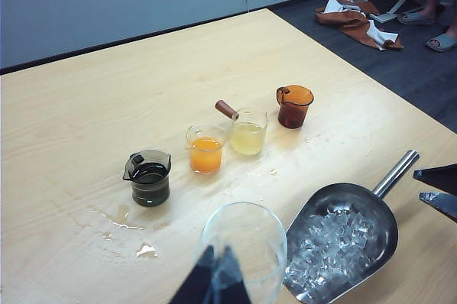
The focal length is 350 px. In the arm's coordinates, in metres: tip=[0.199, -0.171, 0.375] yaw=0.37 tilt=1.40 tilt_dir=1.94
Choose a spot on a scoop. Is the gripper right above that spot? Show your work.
Scoop: pixel (345, 197)
Spot straight below the gripper: below the picture
Offset right in the picture ~ 0.156 m
Offset up in the picture ~ 0.264 m
Picture right, in the arm's axes = (cos(yaw), sin(yaw)) = (cos(0.37), sin(0.37)) = (0.932, 0.362)
Picture up, in the arm's axes = (-sin(yaw), cos(yaw)) = (-0.362, 0.932)
Move = offset right * picture right + offset up * picture up = 0.156 * (0.932, 0.362) + 0.264 * (-0.362, 0.932) = (0.050, 0.303) m
Goal = tip + move = (0.199, -0.171) + (0.050, 0.303) = (0.249, 0.132) m
Distance to move = sqrt(0.050**2 + 0.303**2) = 0.307 m
Lined up (within 0.02 m)? 0.307 >= 0.02, so no
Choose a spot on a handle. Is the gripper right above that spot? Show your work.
Handle: pixel (383, 189)
Spot straight below the gripper: below the picture
Offset right in the picture ~ 0.209 m
Offset up in the picture ~ 0.277 m
Picture right, in the arm's axes = (cos(yaw), sin(yaw)) = (cos(0.37), sin(0.37)) = (0.932, 0.362)
Picture up, in the arm's axes = (-sin(yaw), cos(yaw)) = (-0.362, 0.932)
Move = offset right * picture right + offset up * picture up = 0.209 * (0.932, 0.362) + 0.277 * (-0.362, 0.932) = (0.095, 0.334) m
Goal = tip + move = (0.199, -0.171) + (0.095, 0.334) = (0.294, 0.163) m
Distance to move = sqrt(0.095**2 + 0.334**2) = 0.347 m
Lined up (within 0.02 m)? 0.347 >= 0.02, so no
